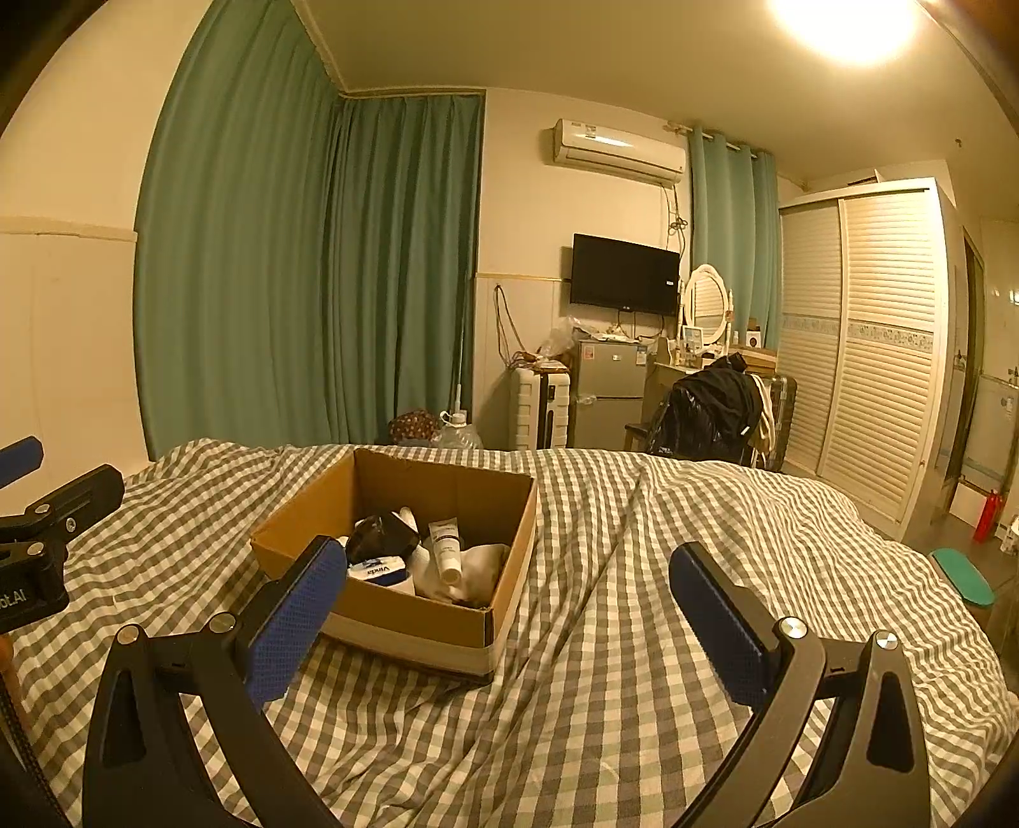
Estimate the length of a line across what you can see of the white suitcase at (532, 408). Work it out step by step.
True size ≈ 29.6 cm
Opposite edges: (510, 408), (568, 409)
Size in pixels = √((568 − 510)² + (409 − 408)²) = 58 px
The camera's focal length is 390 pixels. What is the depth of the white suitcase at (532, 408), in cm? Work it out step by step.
Distance = focal length × true size / size in pixels = 390 × 29.6 / 58 = 199.0 cm
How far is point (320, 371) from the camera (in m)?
2.106
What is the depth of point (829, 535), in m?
0.424
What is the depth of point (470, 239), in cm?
212.7
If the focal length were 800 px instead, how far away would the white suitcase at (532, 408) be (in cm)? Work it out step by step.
Distance = focal length × true size / size in pixels = 800 × 29.6 / 58 = 408.3 cm
